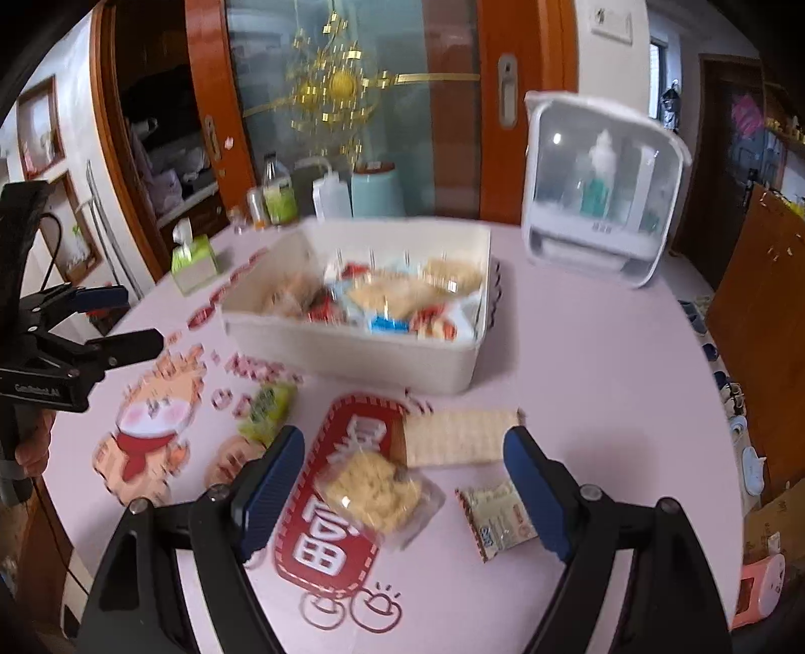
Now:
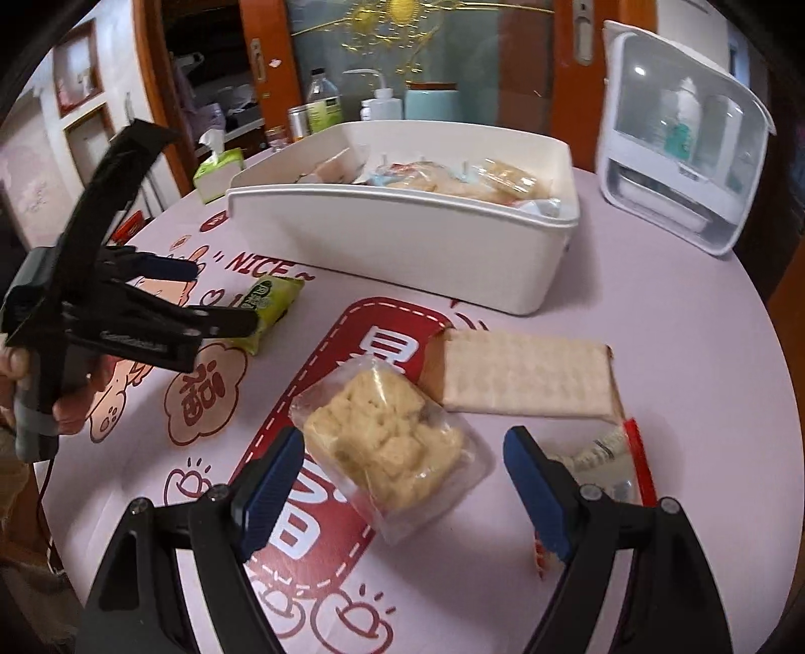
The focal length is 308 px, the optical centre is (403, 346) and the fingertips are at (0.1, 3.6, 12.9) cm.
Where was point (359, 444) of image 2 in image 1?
[361, 500]
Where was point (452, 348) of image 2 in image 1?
[409, 428]
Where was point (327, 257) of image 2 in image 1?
[311, 365]
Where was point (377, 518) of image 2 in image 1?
[379, 539]
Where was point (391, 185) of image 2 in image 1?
[350, 296]
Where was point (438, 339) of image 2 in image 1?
[399, 423]
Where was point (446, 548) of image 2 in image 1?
[423, 554]
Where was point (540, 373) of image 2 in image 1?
[469, 437]
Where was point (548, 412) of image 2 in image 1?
[475, 462]
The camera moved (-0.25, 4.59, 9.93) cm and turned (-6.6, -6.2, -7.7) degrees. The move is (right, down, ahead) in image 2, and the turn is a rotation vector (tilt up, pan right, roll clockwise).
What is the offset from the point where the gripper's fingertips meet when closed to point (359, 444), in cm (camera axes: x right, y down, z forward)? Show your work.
Match in image 1: (361, 500)
Lens distortion: too large to triangulate
Depth by eye ≈ 13.6 cm
Right of the camera ≈ -2.1 cm
Down from the camera ≈ 4.5 cm
Offset = (right, down, depth) − fingertips = (-2.1, 4.5, 13.6) − (0.1, 3.6, 12.9) = (-2.2, 0.9, 0.7) cm
Is that point where the fingertips would close? maybe
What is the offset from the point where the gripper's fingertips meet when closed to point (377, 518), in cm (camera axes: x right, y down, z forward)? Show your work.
Match in image 1: (379, 539)
Lens distortion: too large to triangulate
Depth by eye ≈ 12.4 cm
Right of the camera ≈ -1.2 cm
Down from the camera ≈ 7.8 cm
Offset = (right, down, depth) − fingertips = (-1.2, 7.8, 12.4) − (0.1, 3.6, 12.9) = (-1.3, 4.2, -0.5) cm
Is that point where the fingertips would close? no
